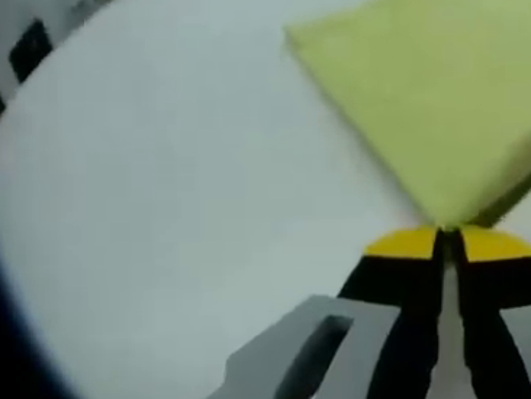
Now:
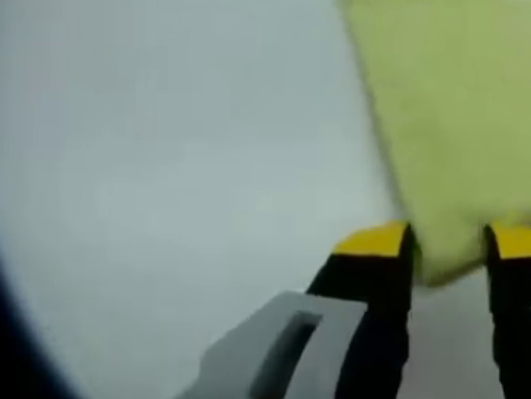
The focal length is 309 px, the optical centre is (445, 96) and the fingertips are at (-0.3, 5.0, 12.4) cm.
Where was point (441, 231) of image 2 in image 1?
[446, 199]
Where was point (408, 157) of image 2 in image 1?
[394, 150]
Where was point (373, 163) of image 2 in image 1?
[366, 169]
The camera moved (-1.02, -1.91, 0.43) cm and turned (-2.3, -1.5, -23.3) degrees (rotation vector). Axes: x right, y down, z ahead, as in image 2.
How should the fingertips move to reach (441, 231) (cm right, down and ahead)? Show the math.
Match in image 1: (446, 199)
Lens distortion: too large to triangulate
Depth ≈ 12.1 cm
Right of the camera ≈ -0.2 cm
Down from the camera ≈ 5.7 cm
From the fingertips = (right, down, depth) − fingertips = (-0.2, 5.7, 12.1) − (-0.3, 5.0, 12.4) = (0.1, 0.7, -0.3) cm
If I closed now, would that point be between the fingertips? yes
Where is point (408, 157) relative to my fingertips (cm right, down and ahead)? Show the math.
Match in image 1: (394, 150)
Lens distortion: small
With the camera's turn undone = (394, 150) rotated by (2.3, 1.5, 23.3) degrees = (388, 115)
Disparity in y = 115 − 157 = -42 px
Pixels from centre = 115 − 96 = 19 px
Depth = (focal length × move down − pixels from centre × move ahead) / disparity = (309 × (-1.91) − 19 × 0.43) / (-42) = (-590.19 − 8.17) / (-42) = -598.36 / (-42) = 14.2 cm
Right of the camera = (x − centre x) × depth / focal length = (408 − 445) × 14.2 / 309 = -1.7 cm
Down from the camera = (y − centre y) × depth / focal length = (157 − 96) × 14.2 / 309 = 2.8 cm
From the fingertips = (right, down, depth) − fingertips = (-1.7, 2.8, 14.2) − (-0.3, 5.0, 12.4) = (-1.4, -2.2, 1.8) cm
If I closed now, would that point be between the fingertips? no
